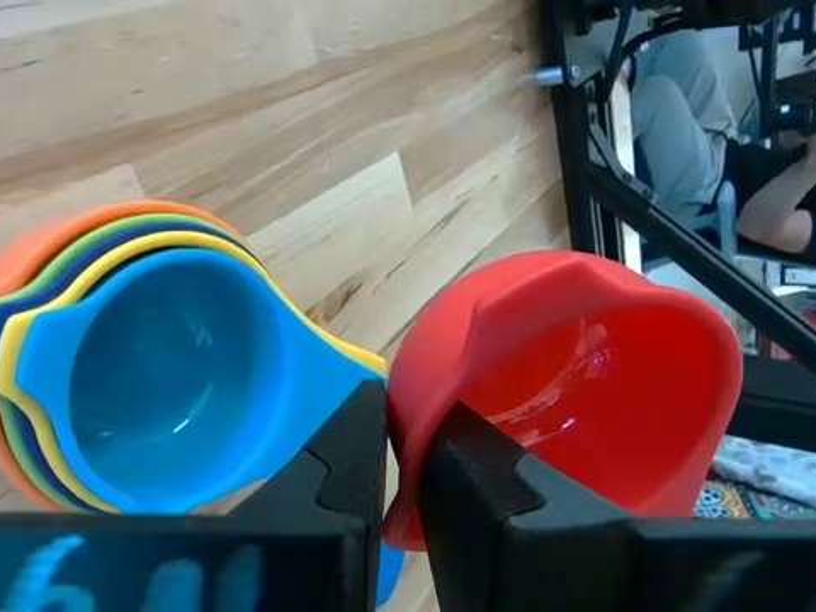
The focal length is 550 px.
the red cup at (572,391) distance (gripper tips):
4 cm
